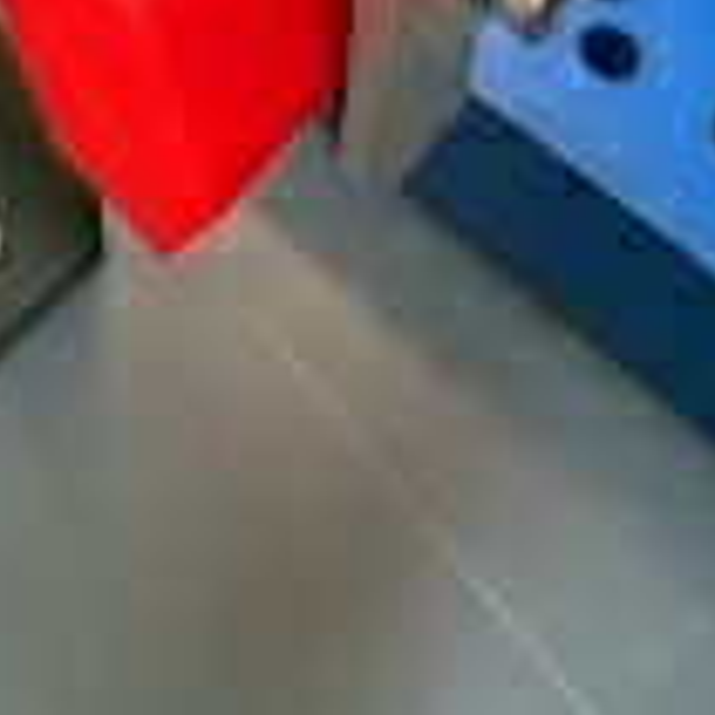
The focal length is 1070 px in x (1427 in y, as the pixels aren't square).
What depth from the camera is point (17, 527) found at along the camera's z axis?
30.5 centimetres

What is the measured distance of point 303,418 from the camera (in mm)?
328

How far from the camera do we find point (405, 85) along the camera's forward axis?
133mm

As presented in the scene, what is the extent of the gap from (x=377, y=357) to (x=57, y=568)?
4.29 inches

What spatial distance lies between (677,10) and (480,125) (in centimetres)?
7.1

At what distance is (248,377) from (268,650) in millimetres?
65

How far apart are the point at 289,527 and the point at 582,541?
3.31 inches

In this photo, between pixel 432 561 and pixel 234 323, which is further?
pixel 234 323

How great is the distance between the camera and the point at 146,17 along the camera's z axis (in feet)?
0.37

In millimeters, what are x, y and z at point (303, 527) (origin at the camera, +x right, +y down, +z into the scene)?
(-17, 36, 314)

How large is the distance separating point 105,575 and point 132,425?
1.43 inches

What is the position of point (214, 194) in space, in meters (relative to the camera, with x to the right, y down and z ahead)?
(-0.018, -0.015, 0.130)

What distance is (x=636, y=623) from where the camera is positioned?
31.4cm

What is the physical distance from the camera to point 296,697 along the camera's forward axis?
295 mm

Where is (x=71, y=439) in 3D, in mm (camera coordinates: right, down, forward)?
(-87, 19, 317)

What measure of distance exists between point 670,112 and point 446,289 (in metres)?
0.08

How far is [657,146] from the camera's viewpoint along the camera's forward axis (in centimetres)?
31.7

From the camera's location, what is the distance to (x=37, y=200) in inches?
13.44

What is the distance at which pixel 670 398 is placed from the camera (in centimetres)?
34.1
